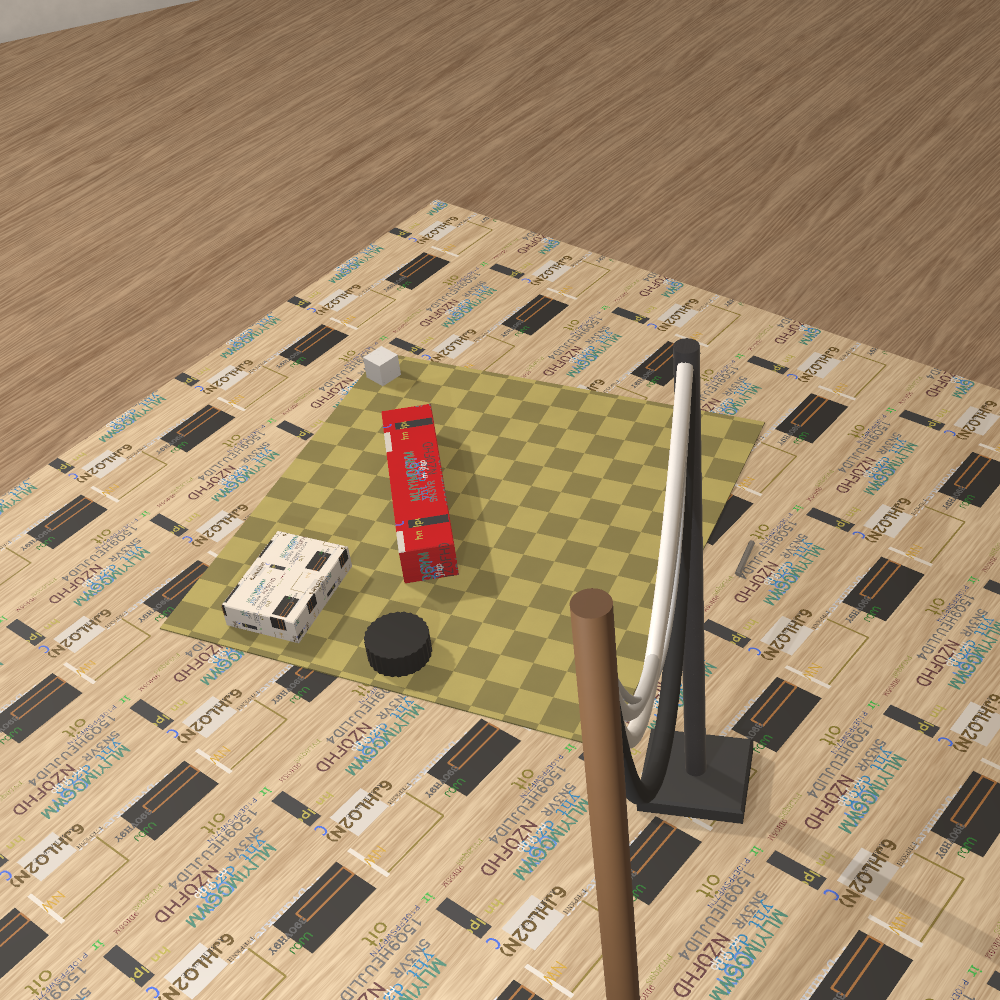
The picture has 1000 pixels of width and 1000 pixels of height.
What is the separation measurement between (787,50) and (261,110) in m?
1.169

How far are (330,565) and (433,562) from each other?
8.5 cm

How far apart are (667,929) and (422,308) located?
0.784 metres

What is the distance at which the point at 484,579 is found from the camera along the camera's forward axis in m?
1.304

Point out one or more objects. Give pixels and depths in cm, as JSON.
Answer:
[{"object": "cap", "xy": [398, 644], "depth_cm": 122.6}]

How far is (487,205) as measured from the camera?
3.072 metres

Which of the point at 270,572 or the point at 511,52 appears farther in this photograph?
the point at 511,52

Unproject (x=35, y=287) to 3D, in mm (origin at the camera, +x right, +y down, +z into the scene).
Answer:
(-887, -406, 3000)

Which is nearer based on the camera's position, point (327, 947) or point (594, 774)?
point (594, 774)

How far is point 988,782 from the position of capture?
110.0 cm

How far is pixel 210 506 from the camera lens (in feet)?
4.635

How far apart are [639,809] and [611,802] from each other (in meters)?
0.409

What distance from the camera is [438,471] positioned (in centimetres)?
135.9

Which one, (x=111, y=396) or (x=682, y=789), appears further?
(x=111, y=396)

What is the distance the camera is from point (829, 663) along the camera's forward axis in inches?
47.20

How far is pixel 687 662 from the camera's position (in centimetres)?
103.6

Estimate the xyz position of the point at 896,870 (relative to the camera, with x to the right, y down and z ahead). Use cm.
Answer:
(26.6, 24.8, 105.3)

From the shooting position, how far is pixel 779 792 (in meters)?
1.111
